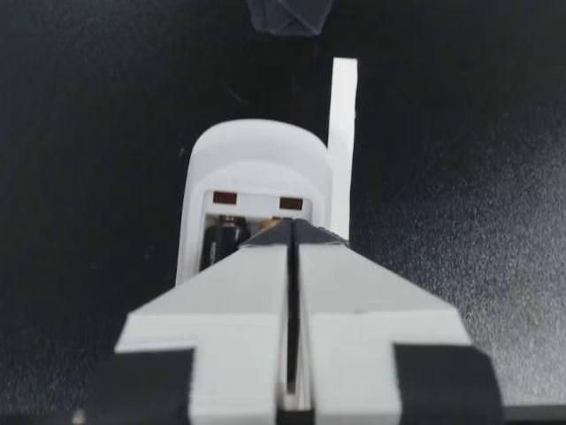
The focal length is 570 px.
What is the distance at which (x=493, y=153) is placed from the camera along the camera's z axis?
7.71 inches

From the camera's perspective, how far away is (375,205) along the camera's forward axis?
7.50 inches

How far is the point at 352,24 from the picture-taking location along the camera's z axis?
0.204 m

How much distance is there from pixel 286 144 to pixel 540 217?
0.092 meters

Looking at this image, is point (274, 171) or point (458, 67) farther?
point (458, 67)

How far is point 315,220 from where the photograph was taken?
16.7 cm

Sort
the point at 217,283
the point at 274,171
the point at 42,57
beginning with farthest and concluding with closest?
1. the point at 42,57
2. the point at 274,171
3. the point at 217,283

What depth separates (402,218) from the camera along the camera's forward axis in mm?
190

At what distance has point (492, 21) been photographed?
20.6cm

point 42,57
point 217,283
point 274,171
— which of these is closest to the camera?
point 217,283

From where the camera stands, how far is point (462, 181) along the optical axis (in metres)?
0.193

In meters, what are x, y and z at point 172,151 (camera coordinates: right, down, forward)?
(-0.044, -0.020, 0.192)

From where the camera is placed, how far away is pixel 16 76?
196 millimetres

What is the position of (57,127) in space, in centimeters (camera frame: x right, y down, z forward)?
(-8.3, -2.8, 19.3)

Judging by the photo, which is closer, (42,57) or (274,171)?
(274,171)

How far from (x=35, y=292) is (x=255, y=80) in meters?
0.101

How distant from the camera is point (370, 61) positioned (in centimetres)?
20.1

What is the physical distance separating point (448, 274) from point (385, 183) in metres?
0.037

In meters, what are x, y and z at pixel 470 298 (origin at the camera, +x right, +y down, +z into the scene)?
(0.056, 0.029, 0.185)

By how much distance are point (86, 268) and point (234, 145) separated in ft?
0.211

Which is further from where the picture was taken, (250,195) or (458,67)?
(458,67)

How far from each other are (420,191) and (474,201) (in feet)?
0.061

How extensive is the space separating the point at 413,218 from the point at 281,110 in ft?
0.192
